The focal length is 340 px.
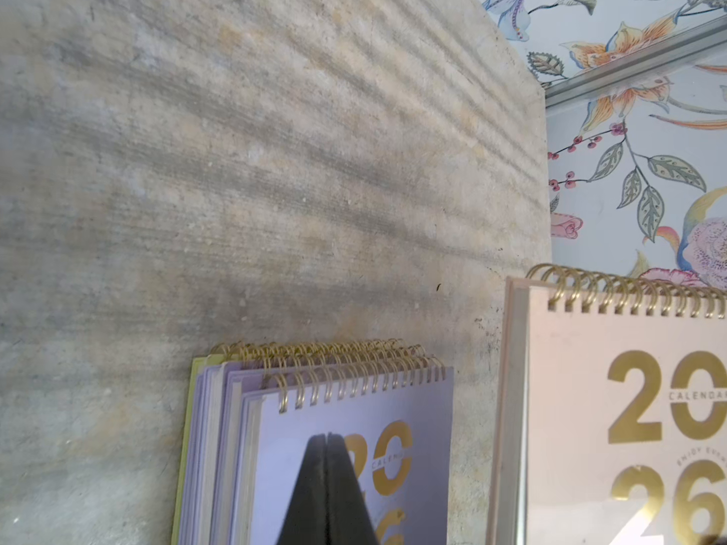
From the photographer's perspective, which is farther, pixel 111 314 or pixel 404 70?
pixel 404 70

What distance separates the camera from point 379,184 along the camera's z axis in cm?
30.0

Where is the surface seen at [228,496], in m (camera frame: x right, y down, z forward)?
(-0.056, 0.087, 0.134)

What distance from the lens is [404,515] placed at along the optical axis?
7.60 inches

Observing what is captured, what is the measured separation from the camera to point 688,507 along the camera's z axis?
16.7cm

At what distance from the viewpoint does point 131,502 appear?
0.149m

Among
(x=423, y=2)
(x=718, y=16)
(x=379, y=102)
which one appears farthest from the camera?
(x=718, y=16)

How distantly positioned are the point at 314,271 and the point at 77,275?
0.137 metres

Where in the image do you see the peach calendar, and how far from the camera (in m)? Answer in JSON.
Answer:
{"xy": [656, 426], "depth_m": 0.158}

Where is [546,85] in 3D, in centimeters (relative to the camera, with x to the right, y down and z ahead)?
(37.2, -36.1, 72.9)

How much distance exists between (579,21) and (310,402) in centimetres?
70.8

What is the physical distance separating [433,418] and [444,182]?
24.9 centimetres

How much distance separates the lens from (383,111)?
12.16 inches

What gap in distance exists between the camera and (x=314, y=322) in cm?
23.6

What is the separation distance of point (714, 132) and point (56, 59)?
841 mm

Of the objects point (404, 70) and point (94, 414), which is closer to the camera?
point (94, 414)

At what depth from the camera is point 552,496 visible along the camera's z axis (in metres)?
0.140

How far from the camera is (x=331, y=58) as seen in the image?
10.34 inches
